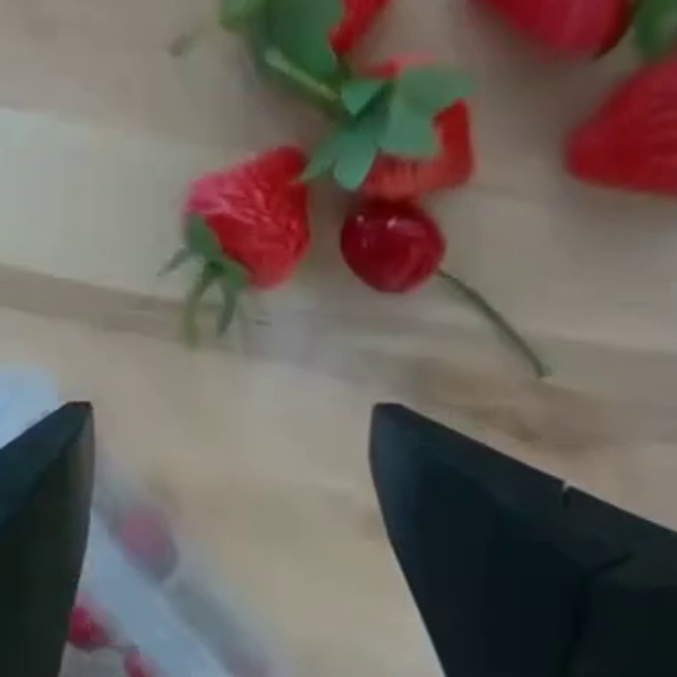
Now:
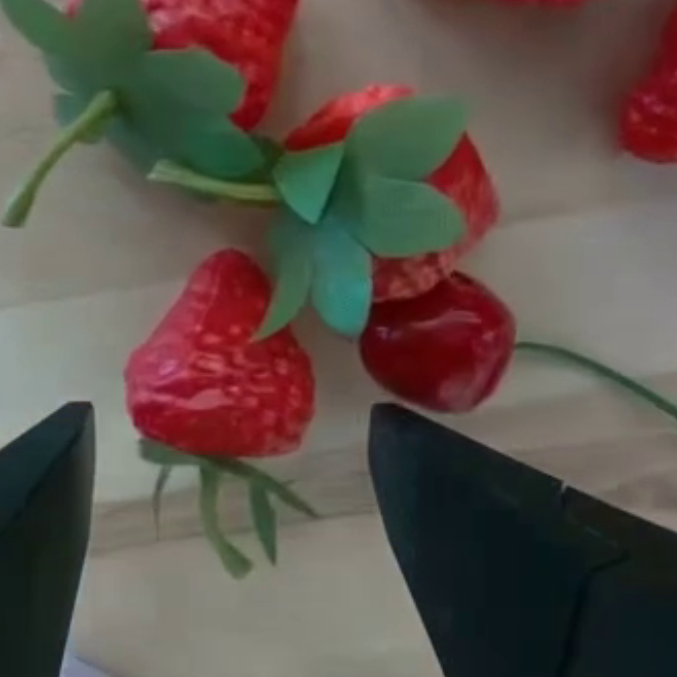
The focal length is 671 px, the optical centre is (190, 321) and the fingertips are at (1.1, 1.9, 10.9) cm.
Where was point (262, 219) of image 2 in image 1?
[318, 122]
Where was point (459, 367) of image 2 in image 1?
[396, 257]
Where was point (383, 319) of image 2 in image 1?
[364, 211]
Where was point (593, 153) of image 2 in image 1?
[545, 165]
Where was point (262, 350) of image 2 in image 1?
[287, 204]
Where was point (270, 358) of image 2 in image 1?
[289, 216]
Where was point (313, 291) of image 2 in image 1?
[336, 161]
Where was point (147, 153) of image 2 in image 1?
[269, 48]
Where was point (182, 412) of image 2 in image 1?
[226, 214]
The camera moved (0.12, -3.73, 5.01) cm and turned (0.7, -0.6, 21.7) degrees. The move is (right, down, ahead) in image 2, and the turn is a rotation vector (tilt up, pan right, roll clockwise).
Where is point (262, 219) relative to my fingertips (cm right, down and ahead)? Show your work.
Same point in image 1: (318, 122)
Lens distortion: small
Without the rotation = (318, 122) rotated by (-0.7, 0.6, -21.7) degrees = (244, 96)
Shift in y = 96 - 219 = -123 px
Pixels from centre = 96 - 321 = -225 px
Depth = (focal length * move down - pixels from centre * move ahead) / shift = (671 * (-3.73) - (-225) * 5.01) / (-123) = (-2502.83 - (-1127.25)) / (-123) = -1375.58 / (-123) = 11.2 cm
Right of the camera = (x - centre x) * depth / focal length = (262 - 190) * 11.2 / 671 = 1.2 cm
Down from the camera = (y - centre y) * depth / focal length = (219 - 321) * 11.2 / 671 = -1.7 cm
From the fingertips = (right, down, depth) - fingertips = (1.2, -1.7, 11.2) - (1.1, 1.9, 10.9) = (0.1, -3.6, 0.3) cm
Between the fingers? no
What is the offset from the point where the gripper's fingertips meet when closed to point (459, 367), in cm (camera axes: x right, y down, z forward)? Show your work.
Same point in image 1: (396, 257)
Lens distortion: small
Without the rotation = (396, 257) rotated by (-0.7, 0.6, -21.7) degrees = (366, 192)
Shift in y = 192 - 367 = -175 px
Pixels from centre = 192 - 321 = -129 px
Depth = (focal length * move down - pixels from centre * move ahead) / shift = (671 * (-3.73) - (-129) * 5.01) / (-175) = (-2502.83 - (-646.29)) / (-175) = -1856.54 / (-175) = 10.6 cm
Right of the camera = (x - centre x) * depth / focal length = (459 - 190) * 10.6 / 671 = 4.2 cm
Down from the camera = (y - centre y) * depth / focal length = (367 - 321) * 10.6 / 671 = 0.7 cm
From the fingertips = (right, down, depth) - fingertips = (4.2, 0.7, 10.6) - (1.1, 1.9, 10.9) = (3.1, -1.2, -0.3) cm
Between the fingers? maybe
